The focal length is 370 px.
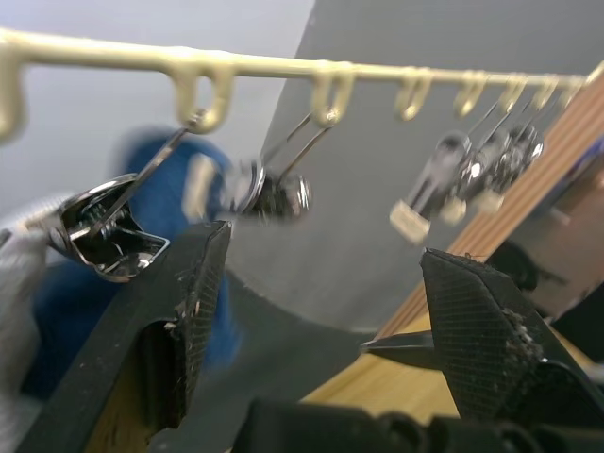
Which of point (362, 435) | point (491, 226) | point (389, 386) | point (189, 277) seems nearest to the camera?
point (362, 435)

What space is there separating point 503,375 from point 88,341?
73 mm

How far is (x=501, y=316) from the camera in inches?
2.79

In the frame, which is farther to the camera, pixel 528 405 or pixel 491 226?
pixel 491 226

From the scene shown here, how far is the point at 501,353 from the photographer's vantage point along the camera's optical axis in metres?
0.069

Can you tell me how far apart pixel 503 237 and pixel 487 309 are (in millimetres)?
525

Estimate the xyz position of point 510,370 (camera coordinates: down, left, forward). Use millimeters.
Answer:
(26, -38, 67)

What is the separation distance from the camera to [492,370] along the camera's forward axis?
7.2cm

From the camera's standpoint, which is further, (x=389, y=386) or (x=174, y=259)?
(x=389, y=386)

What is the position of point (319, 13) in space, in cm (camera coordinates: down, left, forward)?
(-48.5, -4.6, 84.6)

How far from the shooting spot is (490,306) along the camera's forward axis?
7.4 cm

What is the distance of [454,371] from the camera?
0.085 meters

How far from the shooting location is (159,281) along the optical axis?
0.231ft

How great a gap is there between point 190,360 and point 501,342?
0.192 feet

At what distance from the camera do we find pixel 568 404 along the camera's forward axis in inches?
2.40

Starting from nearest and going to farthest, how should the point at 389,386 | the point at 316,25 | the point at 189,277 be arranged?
the point at 189,277
the point at 389,386
the point at 316,25

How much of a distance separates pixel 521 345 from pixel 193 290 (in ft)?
0.197

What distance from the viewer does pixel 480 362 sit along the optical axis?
75 millimetres

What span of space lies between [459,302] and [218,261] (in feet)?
0.188

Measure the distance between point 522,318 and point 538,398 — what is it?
0.014 m

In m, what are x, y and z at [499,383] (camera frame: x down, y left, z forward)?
(0.030, -0.038, 0.069)

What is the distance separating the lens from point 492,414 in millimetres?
70

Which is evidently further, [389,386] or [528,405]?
[389,386]
